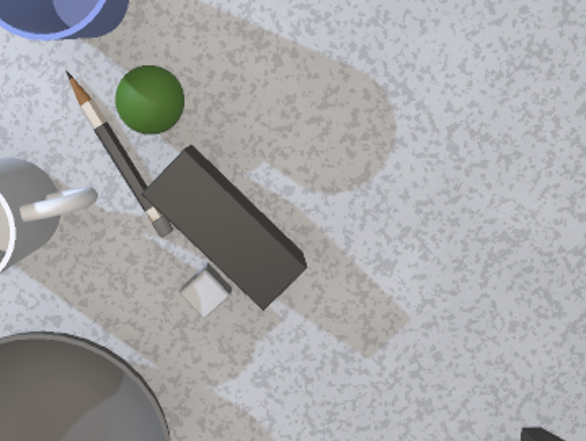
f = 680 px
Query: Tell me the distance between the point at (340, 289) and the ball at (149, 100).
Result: About 17.9 centimeters
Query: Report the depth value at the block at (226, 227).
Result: About 40.6 centimeters
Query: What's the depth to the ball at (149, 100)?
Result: About 39.4 centimeters
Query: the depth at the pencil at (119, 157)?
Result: About 43.1 centimeters
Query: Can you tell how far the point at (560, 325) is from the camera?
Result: About 47.6 centimeters
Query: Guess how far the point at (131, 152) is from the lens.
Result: About 44.1 centimeters
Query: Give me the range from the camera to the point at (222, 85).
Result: About 43.7 centimeters
